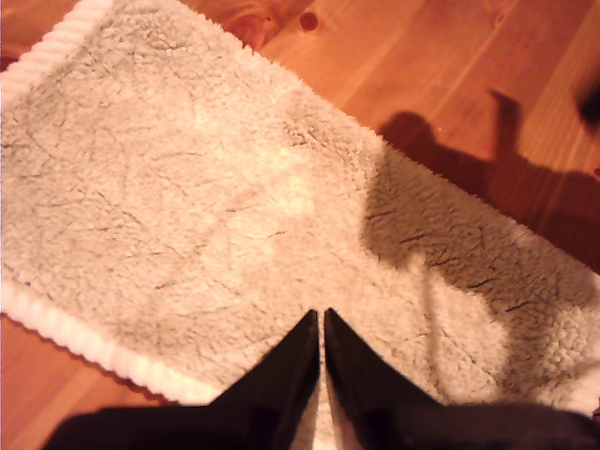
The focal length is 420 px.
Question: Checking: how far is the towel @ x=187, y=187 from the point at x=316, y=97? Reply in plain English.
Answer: The towel @ x=187, y=187 and the point at x=316, y=97 sit about 8.4 cm from each other.

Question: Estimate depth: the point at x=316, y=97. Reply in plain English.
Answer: Seen from the camera, the point at x=316, y=97 lies at a depth of 22.3 cm.

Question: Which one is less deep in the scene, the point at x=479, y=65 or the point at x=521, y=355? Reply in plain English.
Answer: Comparing the point at x=479, y=65 and the point at x=521, y=355, the smaller distance from the camera belongs to the point at x=521, y=355.

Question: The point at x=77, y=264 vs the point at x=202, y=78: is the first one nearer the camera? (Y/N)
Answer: Y

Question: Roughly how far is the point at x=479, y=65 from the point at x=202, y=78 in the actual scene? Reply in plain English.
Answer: The distance separating the point at x=479, y=65 and the point at x=202, y=78 is roughly 16.8 cm.

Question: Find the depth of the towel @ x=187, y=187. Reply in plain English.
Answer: The towel @ x=187, y=187 has a depth from the camera of 19.1 cm.

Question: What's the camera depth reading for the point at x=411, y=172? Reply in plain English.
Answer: The distance between the lens and the point at x=411, y=172 is 21.9 cm.

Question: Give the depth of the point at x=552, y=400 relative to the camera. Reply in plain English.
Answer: The scene depth at the point at x=552, y=400 is 19.7 cm.

